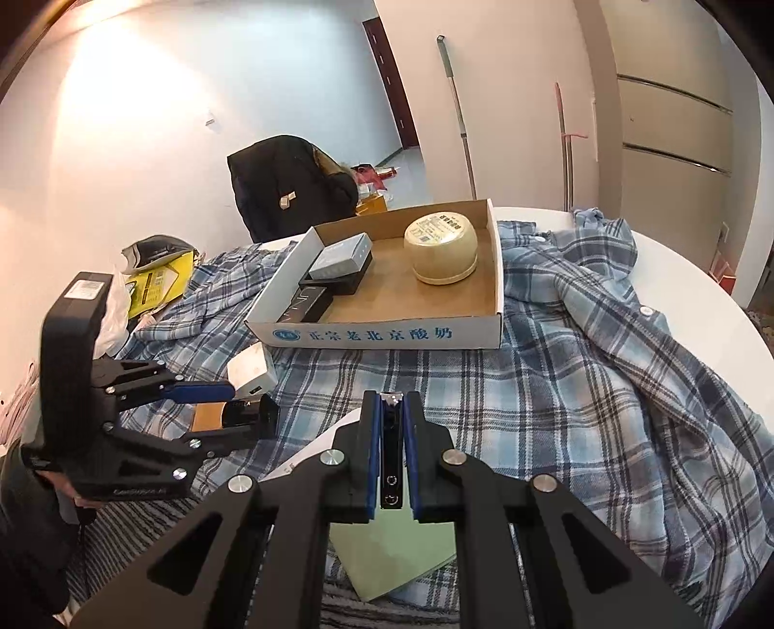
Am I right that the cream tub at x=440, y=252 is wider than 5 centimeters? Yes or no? Yes
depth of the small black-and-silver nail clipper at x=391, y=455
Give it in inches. Estimated at 4.0 inches.
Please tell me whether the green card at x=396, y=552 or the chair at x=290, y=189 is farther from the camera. The chair is further away.
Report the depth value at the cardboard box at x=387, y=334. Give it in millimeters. Depth: 234 millimeters.
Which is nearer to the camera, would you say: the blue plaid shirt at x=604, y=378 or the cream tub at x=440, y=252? The blue plaid shirt, by the look of it.
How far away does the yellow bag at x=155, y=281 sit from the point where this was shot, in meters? Roughly 0.533 meters from the viewpoint.
